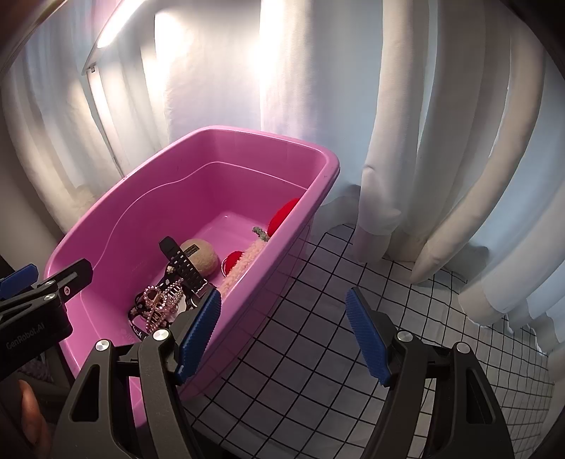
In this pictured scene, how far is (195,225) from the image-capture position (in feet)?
1.29

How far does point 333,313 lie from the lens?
317mm

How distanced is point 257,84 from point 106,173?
435 millimetres

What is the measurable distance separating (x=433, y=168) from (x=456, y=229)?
0.09 m

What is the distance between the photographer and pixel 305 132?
0.27 m

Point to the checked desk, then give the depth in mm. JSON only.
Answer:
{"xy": [318, 318], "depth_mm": 312}

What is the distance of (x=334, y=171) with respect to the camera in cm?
22.5

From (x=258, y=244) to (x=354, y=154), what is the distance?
0.20 m

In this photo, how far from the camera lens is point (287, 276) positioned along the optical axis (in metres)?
0.30

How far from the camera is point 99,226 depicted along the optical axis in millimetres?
221

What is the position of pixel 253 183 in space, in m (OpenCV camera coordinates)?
(-0.051, -0.093, 0.355)

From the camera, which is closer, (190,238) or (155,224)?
(155,224)

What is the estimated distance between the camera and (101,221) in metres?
0.22

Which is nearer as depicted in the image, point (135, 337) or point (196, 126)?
point (135, 337)

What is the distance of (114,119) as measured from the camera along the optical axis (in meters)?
0.34

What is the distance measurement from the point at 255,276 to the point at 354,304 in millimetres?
71

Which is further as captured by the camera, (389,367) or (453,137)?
(453,137)

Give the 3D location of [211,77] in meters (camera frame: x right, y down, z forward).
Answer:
(-0.126, -0.284, 0.288)
